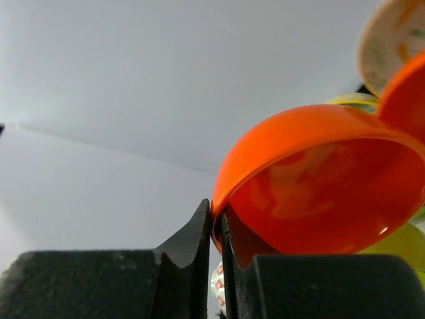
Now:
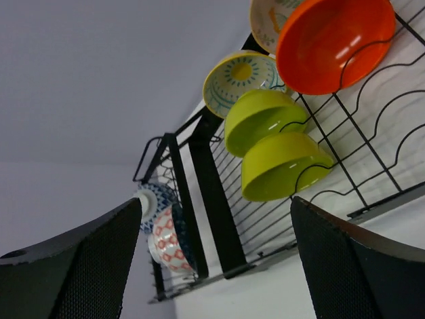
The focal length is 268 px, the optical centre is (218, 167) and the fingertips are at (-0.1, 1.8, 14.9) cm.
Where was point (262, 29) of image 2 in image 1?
[380, 71]
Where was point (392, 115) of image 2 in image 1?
out of view
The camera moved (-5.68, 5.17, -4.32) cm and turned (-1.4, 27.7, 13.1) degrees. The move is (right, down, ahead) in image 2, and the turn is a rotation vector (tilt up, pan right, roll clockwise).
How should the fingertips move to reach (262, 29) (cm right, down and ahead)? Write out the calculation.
Match in image 1: (380, 71)
Lens distortion: small
With the camera's turn undone = (380, 71) rotated by (1.4, -27.7, -13.1) degrees = (213, 60)
Disparity in x = 213 − 262 = -49 px
Pixels from centre = 213 − 218 = -5 px
Depth = (focal length × move right − pixels from centre × move ahead) ÷ disparity = (268 × (-5.68) − (-5) × (-4.32)) ÷ (-49) = (-1522.24 − 21.6) ÷ (-49) = -1543.84 ÷ (-49) = 31.5 cm
Right of the camera = (x − centre x) × depth ÷ focal length = (262 − 218) × 31.5 ÷ 268 = 5.2 cm
Down from the camera = (y − centre y) × depth ÷ focal length = (29 − 167) × 31.5 ÷ 268 = -16.2 cm
From the fingertips = (right, down, depth) − fingertips = (5.2, -16.2, 31.5) − (-0.1, 1.8, 14.9) = (5.3, -18.0, 16.6) cm
Between the fingers? no
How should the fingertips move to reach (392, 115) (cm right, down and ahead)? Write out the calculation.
Match in image 1: out of view, so can't triangulate
Depth ≈ 25.6 cm
Right of the camera ≈ 16.9 cm
Down from the camera ≈ -5.0 cm
From the fingertips = (right, down, depth) − fingertips = (16.9, -5.0, 25.6) − (-0.1, 1.8, 14.9) = (17.0, -6.8, 10.7) cm
Between the fingers? no
